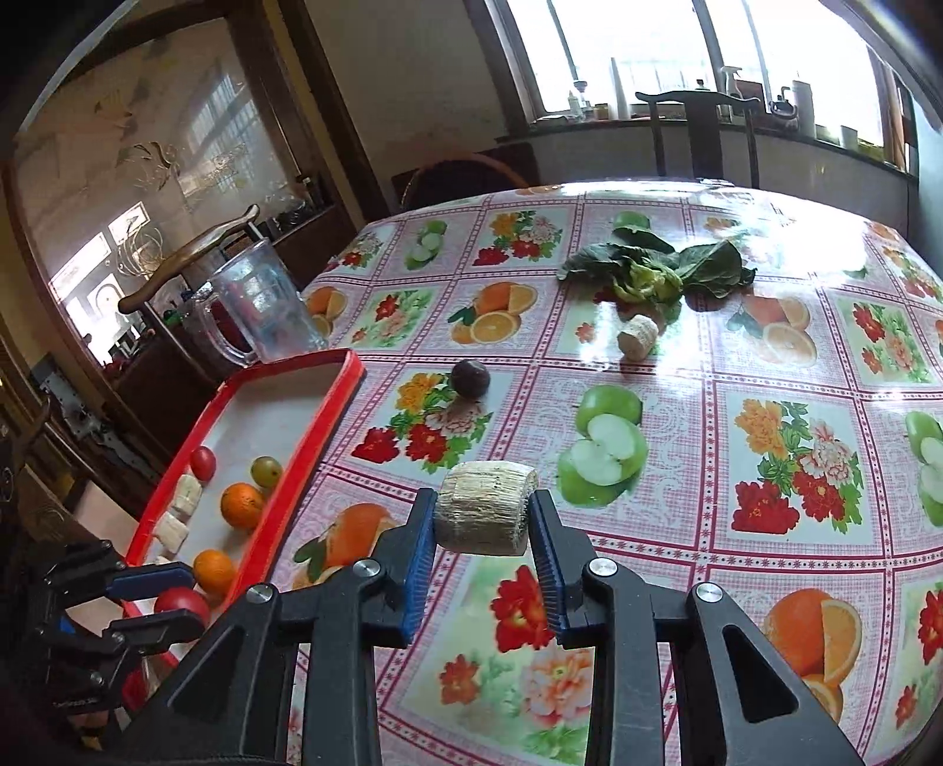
Question: Compared with the red fruit @ (201, 461), is the pale cylindrical chunk @ (482, 495) further right or left in the photo?
Answer: Right.

Question: In the image, should the dark round fruit @ (470, 376) move up or down to reach the pale cylindrical chunk @ (482, 495)?
Answer: Down.

Question: Compared with the red fruit @ (201, 461), is the dark round fruit @ (470, 376) on the right or the left in the picture?
Answer: Right.

Question: Estimate the width of the dark round fruit @ (470, 376): is it above 0.055 m?
Answer: Nope.

Question: To get to the pale cylindrical chunk @ (482, 495), which way along the depth axis does the dark round fruit @ (470, 376) move, closer to the camera or farther from it?
Answer: Closer.

